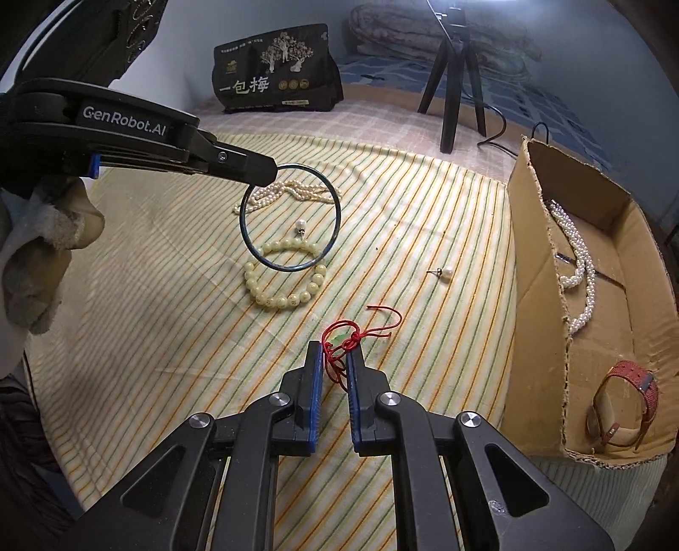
Q1. Find the real distance, not the image one, between the cardboard box at 535,263 and point 163,274. Measure in mm. Leave out the unit.
A1. 283

Q2. Find the real distance, not the image one, between point 292,327 and point 175,270. Measure in mm. Leave out the unit.
A2. 122

Q3. Find the real distance, not the image one, between point 464,326 and point 290,480. Measure in mm. Leave out the unit.
A3. 138

Q4. Find the real distance, not the image one, between point 524,404 and point 503,264. Measure in mm. Leave out the unit.
A4. 113

Q5. Say the depth of the cardboard box at 535,263. Measure in mm. Leave out the unit.
A5. 127

Q6. Quick one: point 292,327 or point 290,480, which is farther out from the camera?
A6. point 292,327

Q7. What distance separates point 503,264 from the camera (mm)? Leave out the unit.
A7. 171

